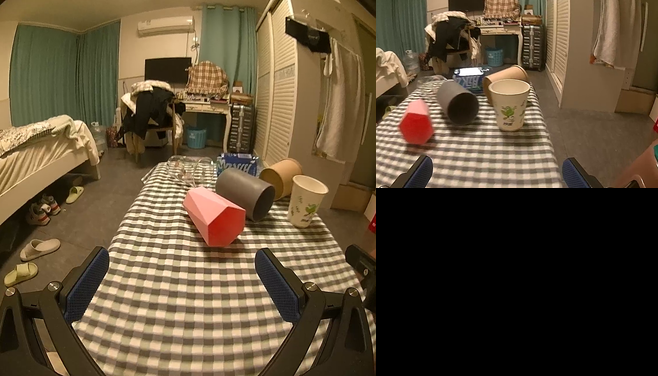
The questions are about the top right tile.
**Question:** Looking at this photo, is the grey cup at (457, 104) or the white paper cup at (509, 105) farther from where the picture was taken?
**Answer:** The grey cup

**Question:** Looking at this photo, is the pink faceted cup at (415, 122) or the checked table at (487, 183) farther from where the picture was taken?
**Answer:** The pink faceted cup

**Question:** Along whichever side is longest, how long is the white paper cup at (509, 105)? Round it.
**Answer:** 10cm

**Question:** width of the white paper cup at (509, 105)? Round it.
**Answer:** 6cm

